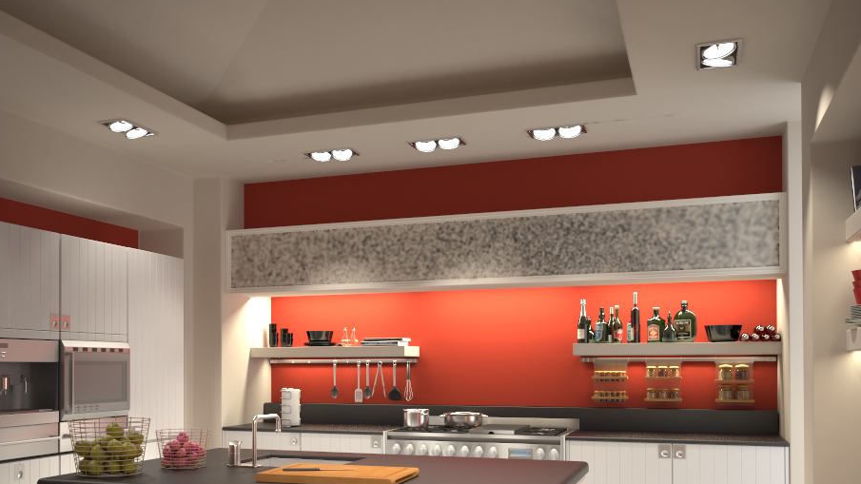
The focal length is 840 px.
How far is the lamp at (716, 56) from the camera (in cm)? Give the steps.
Opposite edges: (697, 56), (741, 52)
Real size: about 21.5 cm
Size in the image = sqrt((741 - 697)^2 + (56 - 52)^2) = 44 px
Depth = focal length * real size / size in the image = 840 * 21.5 / 44 = 410.5 cm
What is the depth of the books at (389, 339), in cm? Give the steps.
Opposite edges: (362, 340), (410, 339)
Real size: about 39.5 cm
Size in the image = sqrt((410 - 362)^2 + (340 - 339)^2) = 48 px
Depth = focal length * real size / size in the image = 840 * 39.5 / 48 = 691.2 cm
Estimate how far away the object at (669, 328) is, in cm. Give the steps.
Opposite edges: (668, 311), (675, 341)
Real size: about 22.1 cm
Size in the image = sqrt((675 - 668)^2 + (341 - 311)^2) = 31 px
Depth = focal length * real size / size in the image = 840 * 22.1 / 31 = 598.8 cm
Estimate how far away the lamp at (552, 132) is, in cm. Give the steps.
Opposite edges: (529, 135), (585, 130)
Real size: about 36.1 cm
Size in the image = sqrt((585 - 529)^2 + (135 - 130)^2) = 56 px
Depth = focal length * real size / size in the image = 840 * 36.1 / 56 = 541.5 cm
